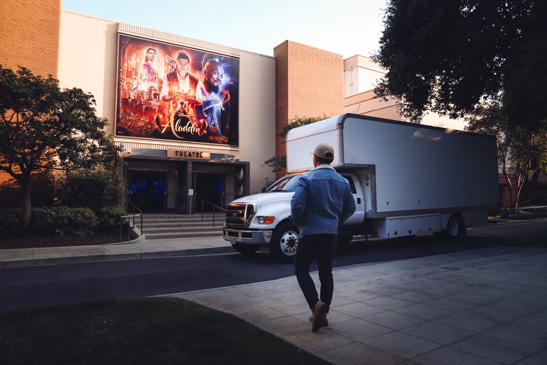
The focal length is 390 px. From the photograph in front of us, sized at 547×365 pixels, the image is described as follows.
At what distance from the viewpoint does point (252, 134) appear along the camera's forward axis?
82.9 feet

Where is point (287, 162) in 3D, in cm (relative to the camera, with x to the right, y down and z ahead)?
(44, -62, 1243)

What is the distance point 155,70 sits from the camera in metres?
21.7

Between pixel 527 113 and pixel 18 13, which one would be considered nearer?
pixel 527 113

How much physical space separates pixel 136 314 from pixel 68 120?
36.7 ft

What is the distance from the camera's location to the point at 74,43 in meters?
20.0

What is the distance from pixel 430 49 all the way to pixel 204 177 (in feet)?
50.8

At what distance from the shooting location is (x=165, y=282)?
24.9 feet

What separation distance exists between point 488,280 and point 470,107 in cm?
1073

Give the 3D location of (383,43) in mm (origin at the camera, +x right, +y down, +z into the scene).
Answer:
(4095, -5168, 14523)

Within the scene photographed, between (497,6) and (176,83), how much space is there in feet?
52.7

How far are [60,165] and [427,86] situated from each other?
46.1 ft

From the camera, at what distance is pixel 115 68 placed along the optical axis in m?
20.8

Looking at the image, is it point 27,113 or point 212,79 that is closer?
point 27,113

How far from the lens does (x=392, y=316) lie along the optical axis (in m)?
4.73

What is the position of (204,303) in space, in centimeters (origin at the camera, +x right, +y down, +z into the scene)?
(-98, 171, 553)

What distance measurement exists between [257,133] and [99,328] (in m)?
21.8

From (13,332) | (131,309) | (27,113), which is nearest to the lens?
(13,332)

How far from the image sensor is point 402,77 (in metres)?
13.5

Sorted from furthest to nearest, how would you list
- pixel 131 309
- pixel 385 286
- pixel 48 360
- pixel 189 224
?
pixel 189 224
pixel 385 286
pixel 131 309
pixel 48 360

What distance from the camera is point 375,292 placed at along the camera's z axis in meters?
5.97

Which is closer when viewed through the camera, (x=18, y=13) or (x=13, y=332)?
(x=13, y=332)

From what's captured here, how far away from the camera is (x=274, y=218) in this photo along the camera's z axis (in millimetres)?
9656
